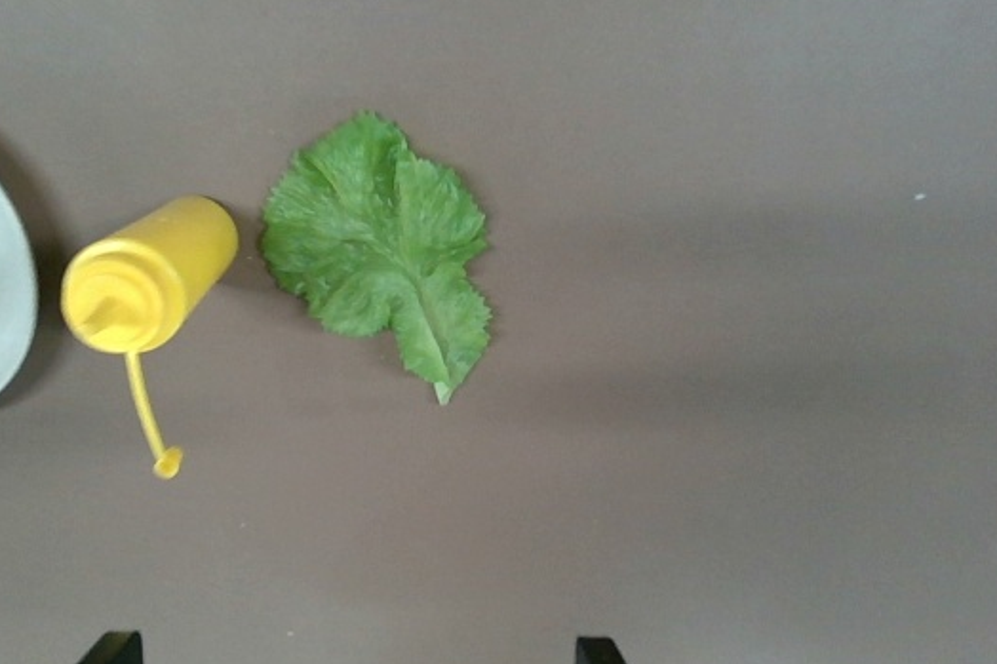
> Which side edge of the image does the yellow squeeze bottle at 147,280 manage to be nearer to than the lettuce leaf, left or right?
left
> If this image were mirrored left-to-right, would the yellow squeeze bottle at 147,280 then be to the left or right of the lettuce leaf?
right
